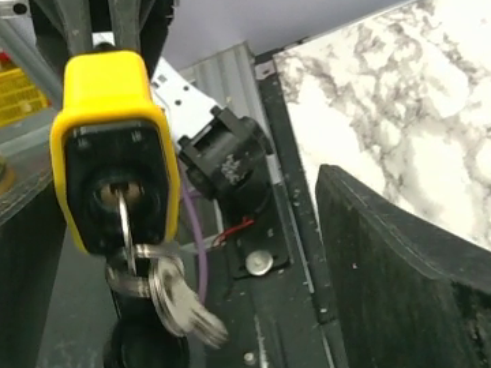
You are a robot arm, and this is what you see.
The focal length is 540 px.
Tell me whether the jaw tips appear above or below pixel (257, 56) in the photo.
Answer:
below
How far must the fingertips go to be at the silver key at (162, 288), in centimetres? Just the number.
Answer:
3
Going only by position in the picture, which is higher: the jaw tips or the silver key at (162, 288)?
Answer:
the jaw tips
